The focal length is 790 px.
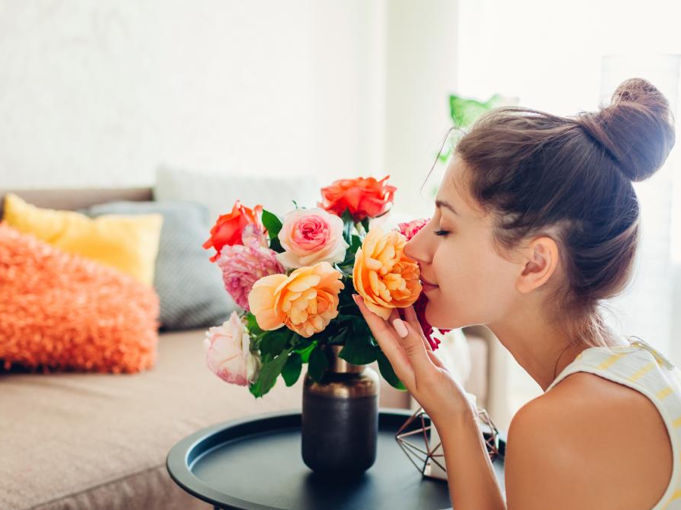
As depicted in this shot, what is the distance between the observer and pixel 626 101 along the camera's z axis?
1.04 m

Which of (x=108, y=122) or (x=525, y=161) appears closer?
(x=525, y=161)

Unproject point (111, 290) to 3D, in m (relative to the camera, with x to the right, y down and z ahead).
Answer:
(-0.59, 0.09, 2.06)

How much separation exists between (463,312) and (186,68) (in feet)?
7.74

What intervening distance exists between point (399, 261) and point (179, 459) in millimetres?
498

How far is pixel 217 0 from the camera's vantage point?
328 cm

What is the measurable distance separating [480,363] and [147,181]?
4.66ft

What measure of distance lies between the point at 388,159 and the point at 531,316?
3141 millimetres

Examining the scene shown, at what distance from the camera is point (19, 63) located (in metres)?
2.56

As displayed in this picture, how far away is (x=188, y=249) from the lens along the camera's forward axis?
2.47 metres

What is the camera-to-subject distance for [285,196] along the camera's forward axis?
2800 mm

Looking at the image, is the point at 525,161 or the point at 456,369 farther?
the point at 456,369

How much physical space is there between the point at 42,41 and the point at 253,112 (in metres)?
1.06

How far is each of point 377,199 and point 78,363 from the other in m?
1.12

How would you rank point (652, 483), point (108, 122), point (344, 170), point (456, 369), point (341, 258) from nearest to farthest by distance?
point (652, 483) < point (341, 258) < point (456, 369) < point (108, 122) < point (344, 170)

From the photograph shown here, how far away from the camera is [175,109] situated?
10.2 ft

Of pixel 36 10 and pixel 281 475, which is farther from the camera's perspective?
pixel 36 10

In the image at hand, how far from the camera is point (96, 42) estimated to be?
278 cm

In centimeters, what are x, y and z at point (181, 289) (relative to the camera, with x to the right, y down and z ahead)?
(-48, 10, 243)

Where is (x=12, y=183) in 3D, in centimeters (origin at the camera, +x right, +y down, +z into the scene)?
(-106, -23, 260)

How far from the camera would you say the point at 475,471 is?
3.39ft

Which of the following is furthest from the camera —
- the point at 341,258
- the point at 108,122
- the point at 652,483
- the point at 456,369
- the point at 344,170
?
the point at 344,170

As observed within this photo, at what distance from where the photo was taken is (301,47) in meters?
3.70
